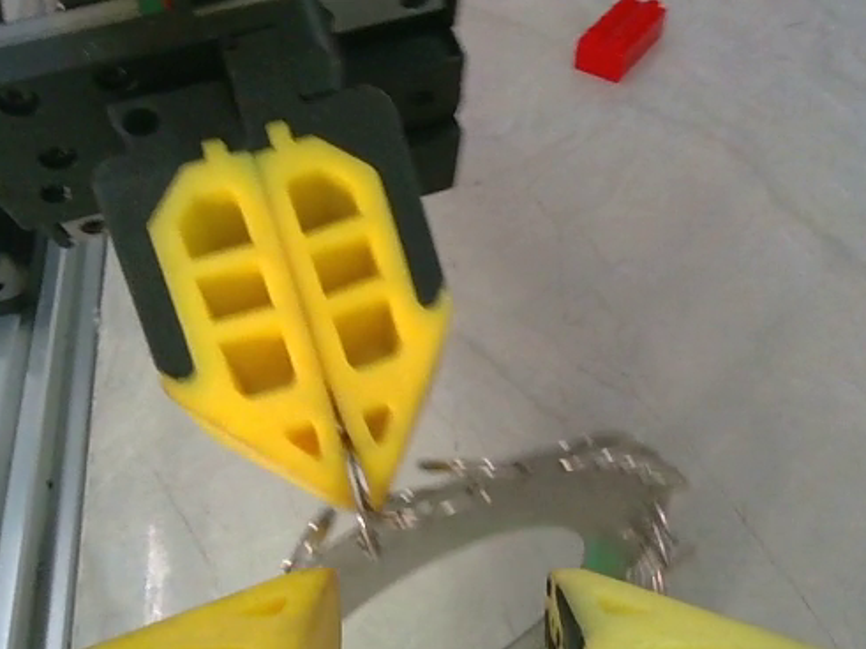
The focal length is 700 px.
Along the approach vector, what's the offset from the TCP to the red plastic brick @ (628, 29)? 15.9 inches.
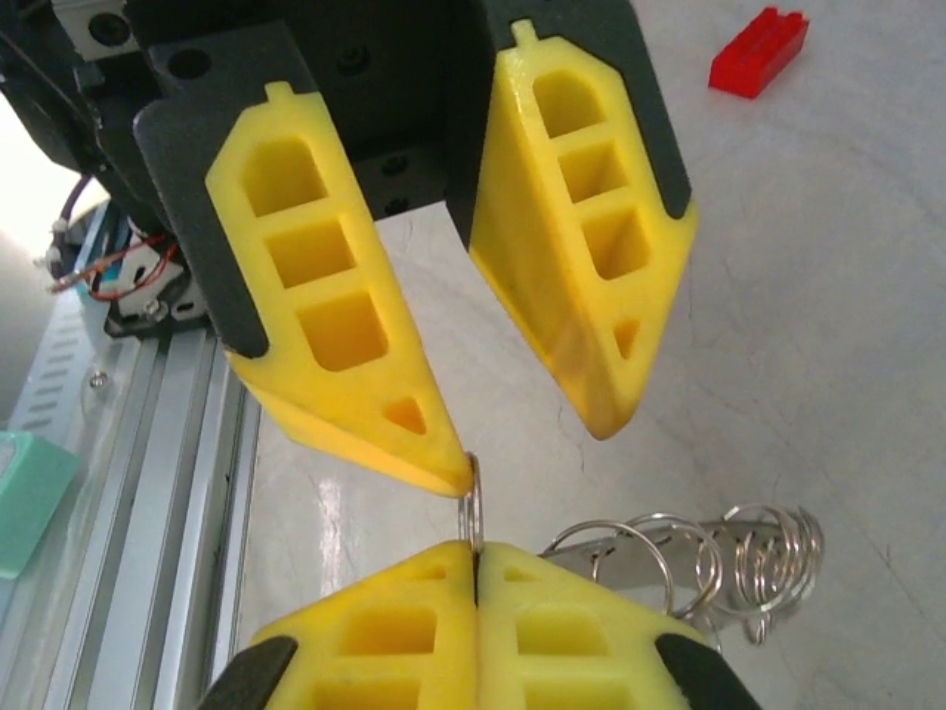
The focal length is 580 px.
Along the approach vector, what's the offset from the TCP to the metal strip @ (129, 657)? 3.6 inches.
